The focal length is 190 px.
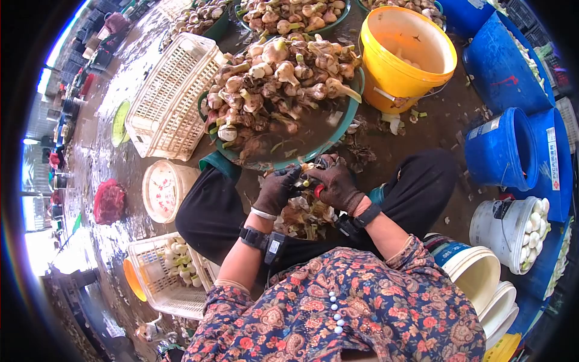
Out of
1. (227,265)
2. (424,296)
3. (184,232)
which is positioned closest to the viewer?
(424,296)

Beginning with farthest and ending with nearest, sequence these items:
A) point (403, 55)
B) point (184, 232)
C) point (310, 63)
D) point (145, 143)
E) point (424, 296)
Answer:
point (145, 143) → point (403, 55) → point (310, 63) → point (184, 232) → point (424, 296)

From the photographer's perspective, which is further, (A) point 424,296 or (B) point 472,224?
(B) point 472,224

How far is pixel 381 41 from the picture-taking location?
534mm

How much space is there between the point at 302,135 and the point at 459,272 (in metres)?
0.62

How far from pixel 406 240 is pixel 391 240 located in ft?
0.11

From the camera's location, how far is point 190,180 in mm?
642

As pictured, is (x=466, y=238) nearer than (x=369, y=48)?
No

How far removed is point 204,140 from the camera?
2.594 feet

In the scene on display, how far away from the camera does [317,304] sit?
19.8 centimetres

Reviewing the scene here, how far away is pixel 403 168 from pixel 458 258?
339 millimetres

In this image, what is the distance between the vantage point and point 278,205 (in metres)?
0.38

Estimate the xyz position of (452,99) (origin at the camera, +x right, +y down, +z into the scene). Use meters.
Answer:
(0.721, -0.413, 0.627)

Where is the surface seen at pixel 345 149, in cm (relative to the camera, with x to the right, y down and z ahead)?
(15.8, -13.3, 71.6)

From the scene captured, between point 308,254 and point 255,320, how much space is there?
25.4 centimetres

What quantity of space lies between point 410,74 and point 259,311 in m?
0.57

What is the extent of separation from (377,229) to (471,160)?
492 mm

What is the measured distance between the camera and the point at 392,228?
0.34 metres

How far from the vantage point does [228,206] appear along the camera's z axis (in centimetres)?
47.1

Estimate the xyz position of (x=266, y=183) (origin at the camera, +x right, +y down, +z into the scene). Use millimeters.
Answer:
(-80, 1, 385)

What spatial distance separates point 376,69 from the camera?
448mm

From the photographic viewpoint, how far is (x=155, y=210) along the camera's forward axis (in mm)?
621

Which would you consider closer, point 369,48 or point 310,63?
point 369,48
